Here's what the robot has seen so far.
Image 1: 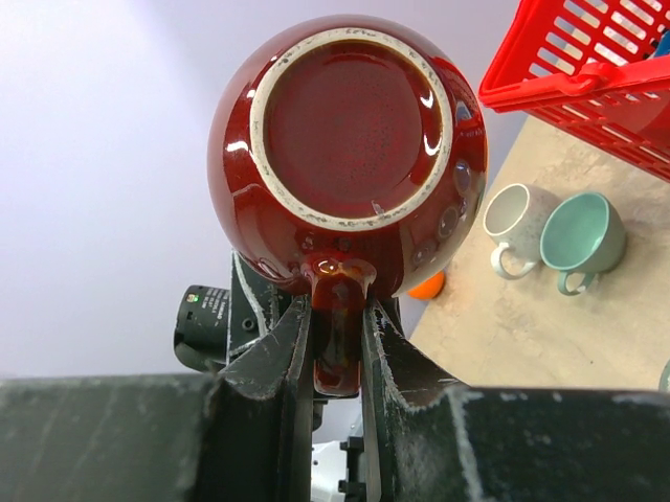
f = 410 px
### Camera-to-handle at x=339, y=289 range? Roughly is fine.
About 0.12 meters.

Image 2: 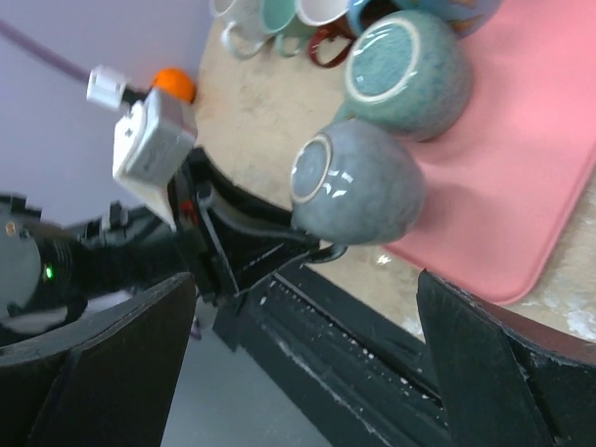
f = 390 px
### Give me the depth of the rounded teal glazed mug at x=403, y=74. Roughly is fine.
Depth: 0.31 meters.

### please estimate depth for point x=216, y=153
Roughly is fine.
0.66 meters, roughly.

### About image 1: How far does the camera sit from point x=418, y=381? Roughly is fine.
It's 0.08 meters away.

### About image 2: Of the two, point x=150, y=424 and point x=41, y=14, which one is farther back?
That would be point x=41, y=14.

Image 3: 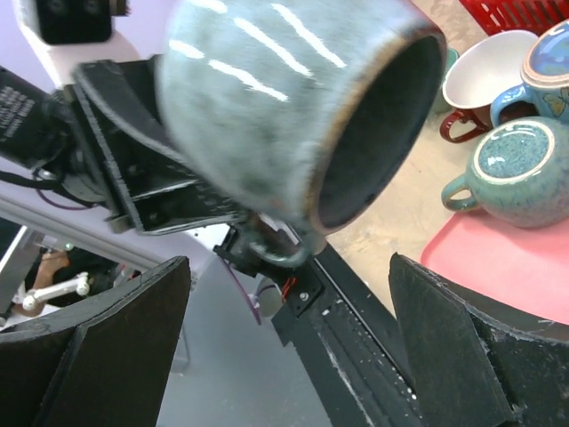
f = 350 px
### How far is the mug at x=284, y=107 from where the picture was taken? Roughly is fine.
The camera is 0.09 meters from the mug at x=284, y=107.

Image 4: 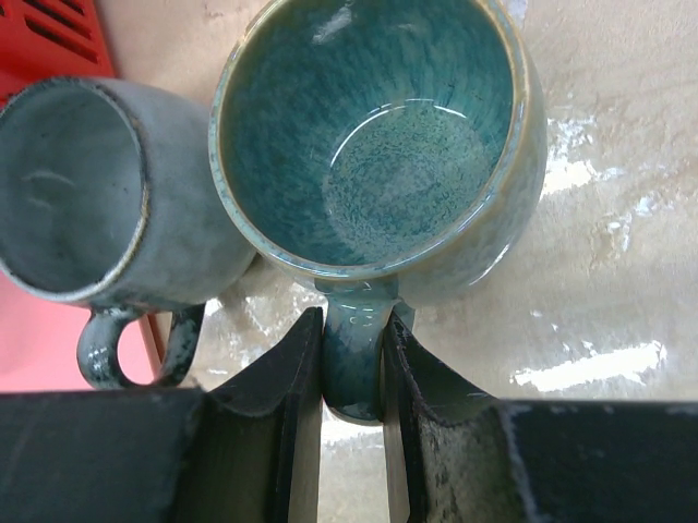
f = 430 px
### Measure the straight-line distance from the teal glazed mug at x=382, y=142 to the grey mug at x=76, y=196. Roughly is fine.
I get 0.14 meters.

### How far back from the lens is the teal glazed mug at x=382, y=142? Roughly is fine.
It's 0.16 meters away.

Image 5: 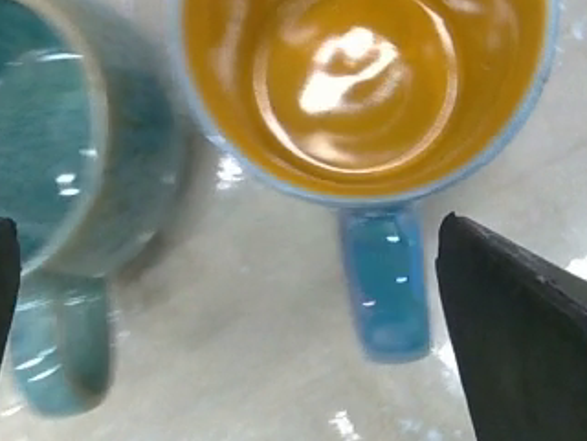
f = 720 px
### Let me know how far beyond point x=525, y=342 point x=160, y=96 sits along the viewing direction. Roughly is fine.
Point x=160, y=96 sits 0.12 meters further back.

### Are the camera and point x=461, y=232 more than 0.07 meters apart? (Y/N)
Y.

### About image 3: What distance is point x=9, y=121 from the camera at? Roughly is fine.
0.22 meters.

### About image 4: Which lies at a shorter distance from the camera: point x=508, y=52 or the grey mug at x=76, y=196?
Point x=508, y=52 is in front.

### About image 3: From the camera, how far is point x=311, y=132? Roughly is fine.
0.09 meters from the camera.

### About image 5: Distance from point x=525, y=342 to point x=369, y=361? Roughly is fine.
My estimate is 0.17 meters.

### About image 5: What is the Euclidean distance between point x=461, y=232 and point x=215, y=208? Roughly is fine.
~0.15 meters

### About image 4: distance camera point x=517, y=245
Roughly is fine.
It's 0.19 meters away.

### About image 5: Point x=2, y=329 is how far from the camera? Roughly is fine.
Somewhere near 0.14 meters.

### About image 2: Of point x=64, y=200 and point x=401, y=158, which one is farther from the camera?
Farther: point x=64, y=200

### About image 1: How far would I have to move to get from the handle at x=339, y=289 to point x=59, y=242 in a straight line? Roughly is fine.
Roughly 0.68 meters.

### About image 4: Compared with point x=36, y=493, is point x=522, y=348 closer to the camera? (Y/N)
N.

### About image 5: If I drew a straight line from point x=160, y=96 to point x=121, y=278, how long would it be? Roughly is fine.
About 0.09 meters apart.

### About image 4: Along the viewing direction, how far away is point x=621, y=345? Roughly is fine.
Maybe 0.18 meters.

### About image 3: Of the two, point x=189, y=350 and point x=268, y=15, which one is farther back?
Point x=189, y=350 sits farther back.

